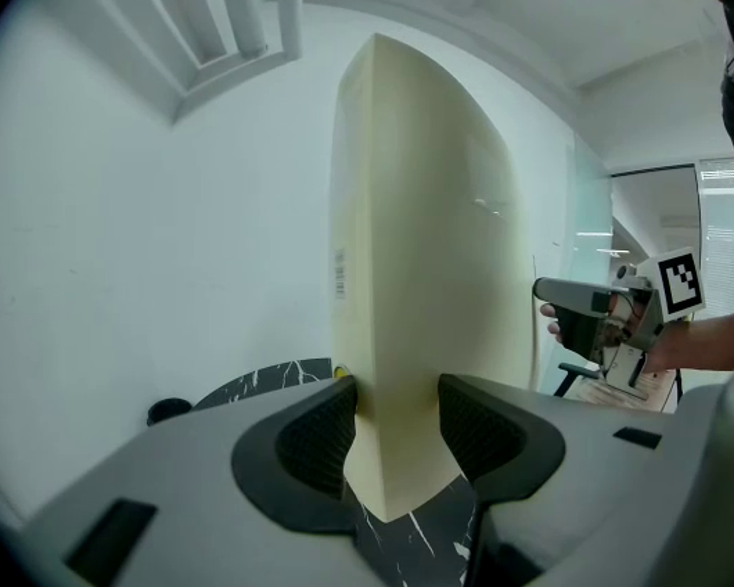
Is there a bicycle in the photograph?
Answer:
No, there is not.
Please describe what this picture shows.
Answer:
A gripper with black jaws holds a large cream-coloured object above a dark, white-veined surface in a white room, while a hand at the right holds another device bearing a black-and-white square marker.
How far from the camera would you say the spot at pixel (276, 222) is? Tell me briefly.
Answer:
33.4 inches or so.
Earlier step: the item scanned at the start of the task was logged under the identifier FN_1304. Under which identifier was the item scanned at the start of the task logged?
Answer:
The item was logged under the identifier FN_1304.
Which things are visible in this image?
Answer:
In view are a gripper with black jaws, a cream-coloured object with a barcode label, a dark surface with white veins, a hand holding a device with a square marker, white walls and window blinds.
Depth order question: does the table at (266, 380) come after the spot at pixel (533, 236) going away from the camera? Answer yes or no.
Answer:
No
